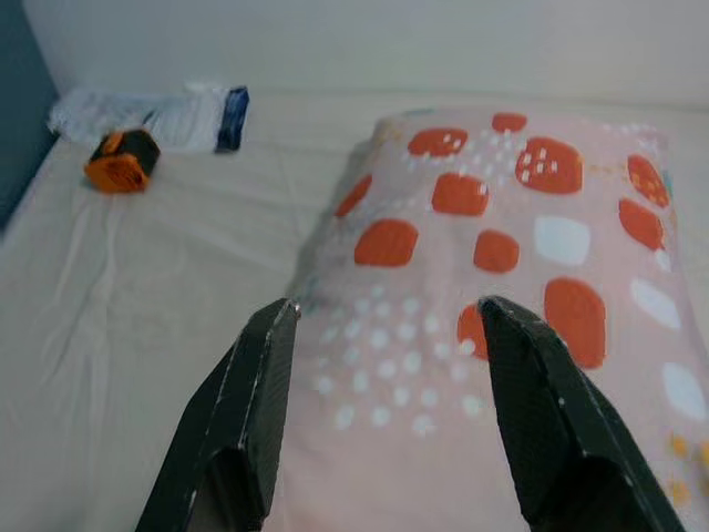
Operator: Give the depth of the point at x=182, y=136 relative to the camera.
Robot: That's 77.6 cm.
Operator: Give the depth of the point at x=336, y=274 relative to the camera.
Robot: That's 40.4 cm.
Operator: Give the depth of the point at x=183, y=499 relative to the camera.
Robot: That's 6.1 cm.
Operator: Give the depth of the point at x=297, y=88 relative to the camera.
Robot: That's 87.3 cm.
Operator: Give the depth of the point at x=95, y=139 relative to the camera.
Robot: That's 74.9 cm.
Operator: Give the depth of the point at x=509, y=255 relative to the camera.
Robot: That's 37.3 cm.
